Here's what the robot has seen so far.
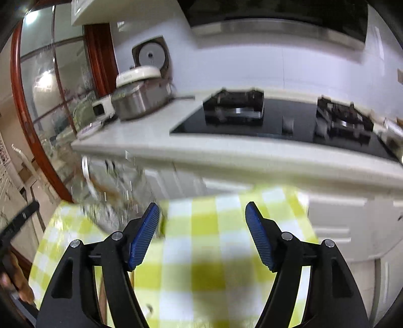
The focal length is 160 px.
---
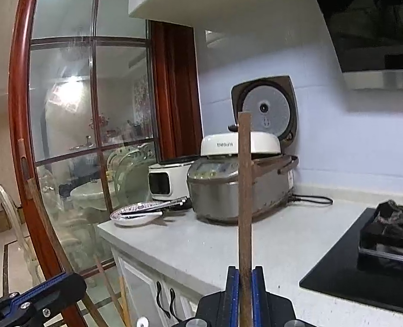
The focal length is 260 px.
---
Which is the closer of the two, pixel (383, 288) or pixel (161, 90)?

Looking at pixel (383, 288) and pixel (161, 90), what sits nearer the lens is pixel (383, 288).

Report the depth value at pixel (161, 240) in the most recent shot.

Pixel (161, 240) in the most recent shot appears at a camera distance of 68.6 cm.

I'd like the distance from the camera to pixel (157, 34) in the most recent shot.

From where the picture was taken, pixel (157, 34) in the most recent shot is about 120.7 cm away.

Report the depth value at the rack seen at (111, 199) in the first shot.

In camera coordinates, the rack seen at (111, 199) in the first shot has a depth of 19.7 cm.

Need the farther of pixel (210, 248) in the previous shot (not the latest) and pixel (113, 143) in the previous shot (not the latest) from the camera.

Of pixel (210, 248) in the previous shot (not the latest) and pixel (113, 143) in the previous shot (not the latest), the one sitting further away is pixel (113, 143) in the previous shot (not the latest).

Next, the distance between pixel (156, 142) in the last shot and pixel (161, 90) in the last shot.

Going straight from pixel (156, 142) in the last shot to pixel (161, 90) in the last shot covers 25.6 cm.

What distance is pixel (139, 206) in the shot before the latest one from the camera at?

The scene depth at pixel (139, 206) in the shot before the latest one is 22.4 cm.

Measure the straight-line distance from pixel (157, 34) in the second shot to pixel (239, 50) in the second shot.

The real-world distance between pixel (157, 34) in the second shot and pixel (239, 50) in the second shot is approximately 45.2 cm.

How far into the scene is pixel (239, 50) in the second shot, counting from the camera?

The distance between the lens and pixel (239, 50) in the second shot is 103.5 cm.

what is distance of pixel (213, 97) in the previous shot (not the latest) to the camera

From the lens, pixel (213, 97) in the previous shot (not the latest) is about 52.0 cm away.

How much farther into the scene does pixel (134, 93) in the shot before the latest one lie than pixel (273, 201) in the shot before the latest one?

The camera's distance to pixel (134, 93) in the shot before the latest one is greater than its distance to pixel (273, 201) in the shot before the latest one by 27.8 cm.

